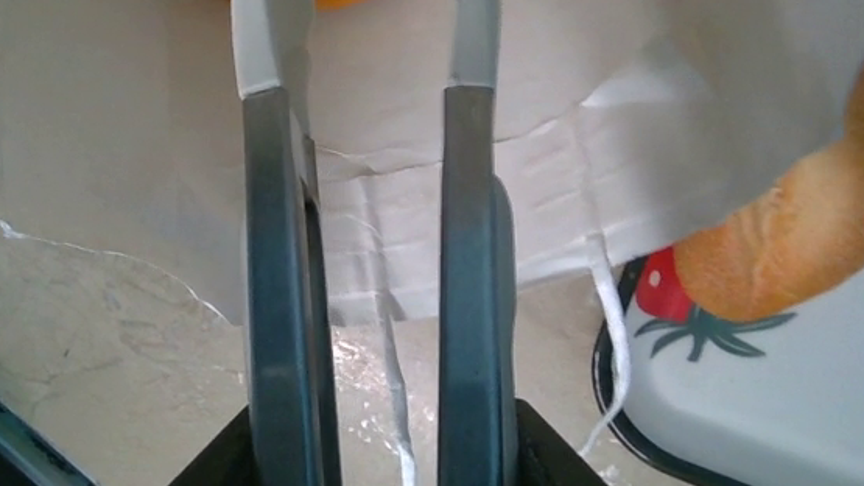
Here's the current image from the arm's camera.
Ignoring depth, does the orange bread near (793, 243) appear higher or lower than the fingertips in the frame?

higher

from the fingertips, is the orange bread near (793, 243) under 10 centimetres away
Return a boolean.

false

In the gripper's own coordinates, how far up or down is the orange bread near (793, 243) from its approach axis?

2.3 centimetres down

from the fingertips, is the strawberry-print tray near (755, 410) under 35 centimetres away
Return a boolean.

true

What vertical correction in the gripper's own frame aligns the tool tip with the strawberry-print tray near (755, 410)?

10.6 centimetres down

